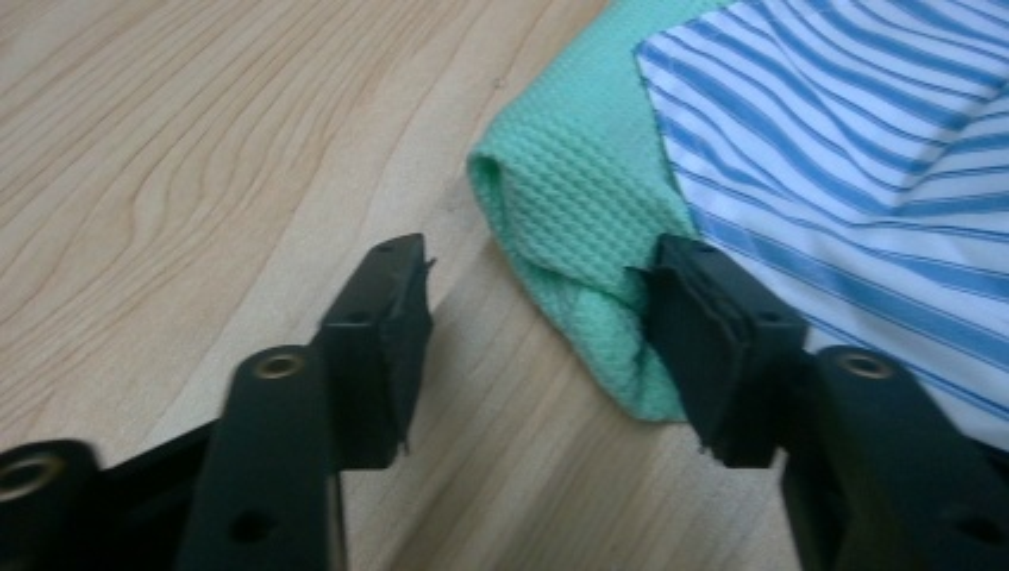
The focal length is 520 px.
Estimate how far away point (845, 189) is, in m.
0.115
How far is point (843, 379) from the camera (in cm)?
6.5
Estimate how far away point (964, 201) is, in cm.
11.3
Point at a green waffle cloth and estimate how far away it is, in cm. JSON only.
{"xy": [572, 184], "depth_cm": 9.8}
